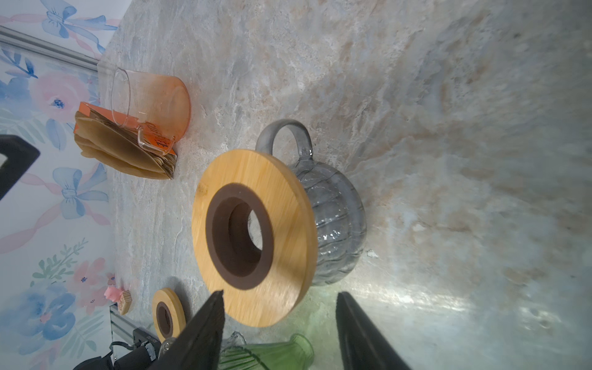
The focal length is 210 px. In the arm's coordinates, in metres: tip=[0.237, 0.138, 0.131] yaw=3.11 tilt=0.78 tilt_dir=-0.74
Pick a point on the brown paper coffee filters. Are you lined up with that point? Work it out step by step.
Brown paper coffee filters: pixel (125, 153)
Where the gripper would land if it went straight down: (291, 293)
Offset right in the image ≈ -0.340 m
Offset up in the image ≈ 0.101 m
Image right, in the arm's axes = (cos(yaw), sin(yaw)) = (cos(3.11), sin(3.11)) = (-1.000, 0.032)
Image up, in the arm's axes = (-sin(yaw), cos(yaw)) = (-0.032, -1.000)
Move = offset right × image right + offset up × image up = -0.340 × (-1.000, 0.032) + 0.101 × (-0.032, -1.000) = (0.337, -0.112) m
Target = tip + move = (0.237, 0.138) + (0.337, -0.112) = (0.574, 0.026) m
Distance to move = √(0.337² + (-0.112)²) = 0.355 m
Lined up (within 0.02 m)? 0.355 ≥ 0.02, so no
